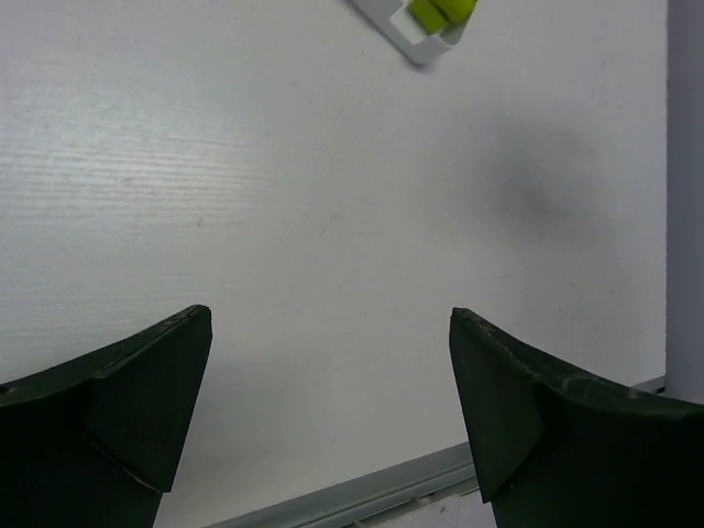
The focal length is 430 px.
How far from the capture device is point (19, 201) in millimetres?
231

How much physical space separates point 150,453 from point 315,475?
25.0cm

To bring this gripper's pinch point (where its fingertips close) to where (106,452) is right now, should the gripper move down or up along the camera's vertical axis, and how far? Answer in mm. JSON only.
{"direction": "down", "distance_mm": 20}

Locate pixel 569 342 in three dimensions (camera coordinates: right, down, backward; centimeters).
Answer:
(25.8, 8.5, -49.1)

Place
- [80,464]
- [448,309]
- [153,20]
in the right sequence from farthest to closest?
[448,309] > [153,20] > [80,464]

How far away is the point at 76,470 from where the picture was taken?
76 millimetres

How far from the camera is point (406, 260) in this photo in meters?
0.368

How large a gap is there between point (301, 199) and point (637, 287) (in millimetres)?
498

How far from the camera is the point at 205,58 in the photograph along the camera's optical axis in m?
0.279

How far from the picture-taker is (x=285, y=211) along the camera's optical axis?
310mm

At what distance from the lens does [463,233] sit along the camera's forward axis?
402 mm

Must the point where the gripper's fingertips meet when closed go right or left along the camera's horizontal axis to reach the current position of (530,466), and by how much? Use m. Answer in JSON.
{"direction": "right", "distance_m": 0.042}

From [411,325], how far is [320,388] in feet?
0.321

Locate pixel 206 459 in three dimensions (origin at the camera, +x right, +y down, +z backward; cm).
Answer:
(-9.1, 12.7, -28.5)

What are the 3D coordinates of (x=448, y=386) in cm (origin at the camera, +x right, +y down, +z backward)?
(9.6, 10.9, -39.5)

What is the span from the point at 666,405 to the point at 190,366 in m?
0.116

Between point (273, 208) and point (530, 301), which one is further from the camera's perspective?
point (530, 301)

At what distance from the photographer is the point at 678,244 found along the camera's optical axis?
636 mm

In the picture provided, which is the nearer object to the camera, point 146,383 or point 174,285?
point 146,383

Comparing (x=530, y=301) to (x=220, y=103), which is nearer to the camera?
(x=220, y=103)

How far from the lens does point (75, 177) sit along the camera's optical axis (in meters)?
0.244

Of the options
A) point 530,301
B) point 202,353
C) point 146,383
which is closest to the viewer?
point 146,383

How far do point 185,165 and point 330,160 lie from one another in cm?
10.7

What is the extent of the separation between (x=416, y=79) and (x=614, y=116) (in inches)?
12.67

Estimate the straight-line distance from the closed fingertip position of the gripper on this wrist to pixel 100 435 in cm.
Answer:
8.0

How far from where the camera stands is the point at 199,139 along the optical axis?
0.914 ft

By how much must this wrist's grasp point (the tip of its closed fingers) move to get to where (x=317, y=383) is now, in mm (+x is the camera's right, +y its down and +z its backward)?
(-15, 70, -176)
